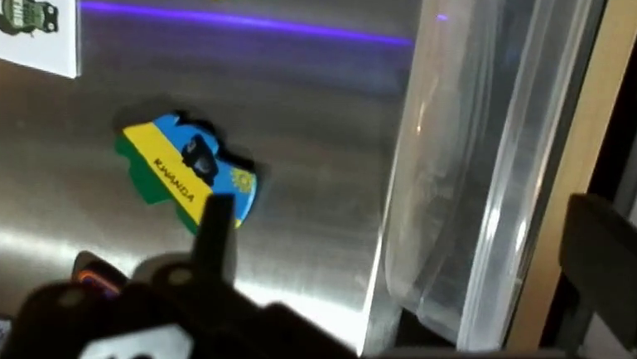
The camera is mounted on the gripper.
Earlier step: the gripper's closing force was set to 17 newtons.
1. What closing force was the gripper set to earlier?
It was set to 17 newtons.
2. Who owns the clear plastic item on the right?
The photo doesn't show who owns it, so I can't tell.
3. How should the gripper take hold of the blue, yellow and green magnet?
Grip it gently by its outer edges and pull it straight away from the metal surface.
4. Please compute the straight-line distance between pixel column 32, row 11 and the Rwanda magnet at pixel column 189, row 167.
About 4.4 inches
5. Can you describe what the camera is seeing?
A shiny metal surface fills much of the view, with a colourful map-shaped piece on it and a purple streak of light near the top. A clear plastic container or panel stands to the right, next to a light tan strip. Dark gripper parts show at the bottom and right edges.
